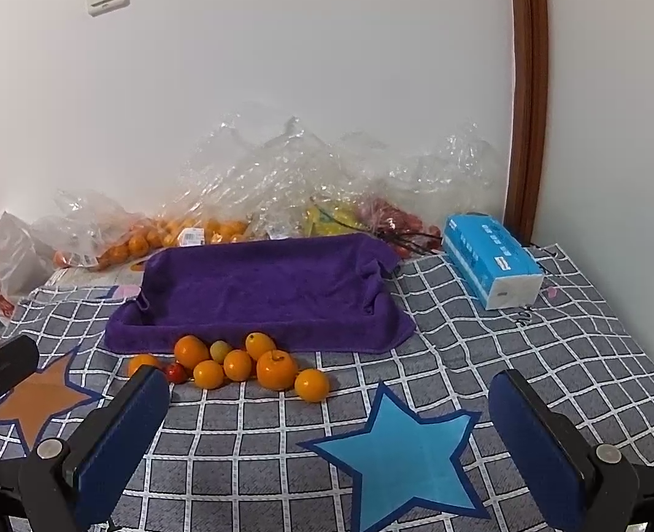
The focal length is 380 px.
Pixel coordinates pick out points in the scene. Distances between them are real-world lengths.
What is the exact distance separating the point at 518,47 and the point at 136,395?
2.600 feet

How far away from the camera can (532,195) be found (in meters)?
0.69

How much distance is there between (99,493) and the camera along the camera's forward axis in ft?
0.21

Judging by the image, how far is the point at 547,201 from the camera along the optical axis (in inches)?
25.96

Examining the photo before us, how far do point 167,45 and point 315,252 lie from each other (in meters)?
0.47

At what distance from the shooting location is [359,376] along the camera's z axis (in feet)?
1.26

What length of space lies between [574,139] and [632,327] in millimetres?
335

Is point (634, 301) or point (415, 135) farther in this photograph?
point (415, 135)

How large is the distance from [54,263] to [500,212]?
95.7 cm

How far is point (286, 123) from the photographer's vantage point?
0.65 m

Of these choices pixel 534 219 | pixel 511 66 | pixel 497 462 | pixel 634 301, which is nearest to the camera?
pixel 497 462

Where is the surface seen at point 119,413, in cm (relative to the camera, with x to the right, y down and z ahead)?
(-5.3, 3.8, 8.2)

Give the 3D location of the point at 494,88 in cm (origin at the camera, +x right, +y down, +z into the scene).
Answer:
(33.2, -34.9, 63.6)

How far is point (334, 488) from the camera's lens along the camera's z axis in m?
0.28

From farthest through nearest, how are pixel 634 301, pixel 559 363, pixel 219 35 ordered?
pixel 219 35, pixel 634 301, pixel 559 363

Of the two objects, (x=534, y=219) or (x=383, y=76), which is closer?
(x=383, y=76)

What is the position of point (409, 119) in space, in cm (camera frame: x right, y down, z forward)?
(15.5, -27.5, 66.3)

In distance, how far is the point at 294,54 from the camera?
59.1 cm

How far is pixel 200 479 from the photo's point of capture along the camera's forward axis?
28.1cm

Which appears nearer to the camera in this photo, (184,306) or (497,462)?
(497,462)

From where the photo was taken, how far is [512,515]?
0.23 metres

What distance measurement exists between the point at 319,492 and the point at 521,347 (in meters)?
0.28

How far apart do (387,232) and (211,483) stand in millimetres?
455
